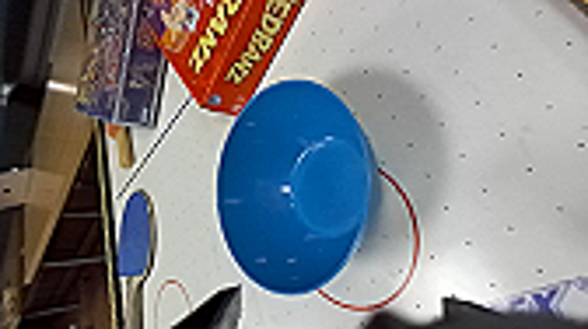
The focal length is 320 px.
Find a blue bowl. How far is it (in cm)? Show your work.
Location: (295, 169)
Edge pixels: (218, 187), (369, 187)
Apparent size = 369 - 218 = 151 px
True size: about 13.2 cm
Depth = focal length * true size / apparent size = 320 * 13.2 / 151 = 28.0 cm
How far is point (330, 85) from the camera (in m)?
0.27
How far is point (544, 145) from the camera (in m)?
0.17
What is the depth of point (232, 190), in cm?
28.6
